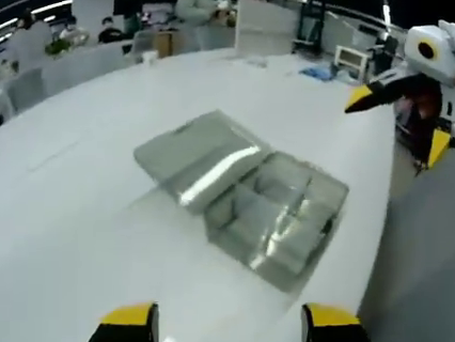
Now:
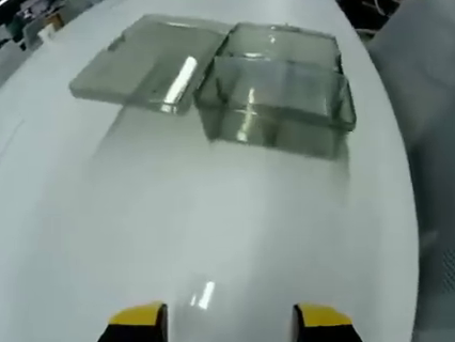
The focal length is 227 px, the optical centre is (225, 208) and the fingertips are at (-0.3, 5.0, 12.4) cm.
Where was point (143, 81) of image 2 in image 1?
[182, 174]
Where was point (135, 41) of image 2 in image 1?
[196, 131]
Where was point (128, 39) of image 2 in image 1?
[193, 127]
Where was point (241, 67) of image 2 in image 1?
[256, 199]
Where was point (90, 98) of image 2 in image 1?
[140, 165]
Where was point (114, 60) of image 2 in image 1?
[173, 143]
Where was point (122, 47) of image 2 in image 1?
[184, 133]
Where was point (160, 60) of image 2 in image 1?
[204, 157]
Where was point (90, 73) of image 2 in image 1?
[150, 147]
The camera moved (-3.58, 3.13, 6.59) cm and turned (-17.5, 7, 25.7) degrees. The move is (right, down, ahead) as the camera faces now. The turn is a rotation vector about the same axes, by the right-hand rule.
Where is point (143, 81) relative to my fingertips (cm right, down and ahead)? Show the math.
Match in image 1: (182, 174)
Lens distortion: too large to triangulate
Estimated depth: about 16.6 cm
Right of the camera: about -7.1 cm
Down from the camera: about -11.0 cm
Offset = (right, down, depth) - fingertips = (-7.1, -11.0, 16.6) - (-0.3, 5.0, 12.4) = (-6.8, -16.0, 4.2) cm
Would the fingertips close on that exact spot? no
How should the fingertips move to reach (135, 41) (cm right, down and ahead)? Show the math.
Match in image 1: (196, 131)
Lens distortion: too large to triangulate
Estimated depth: about 18.5 cm
Right of the camera: about -10.0 cm
Down from the camera: about -18.4 cm
Offset = (right, down, depth) - fingertips = (-10.0, -18.4, 18.5) - (-0.3, 5.0, 12.4) = (-9.7, -23.4, 6.1) cm
Would the fingertips close on that exact spot? no
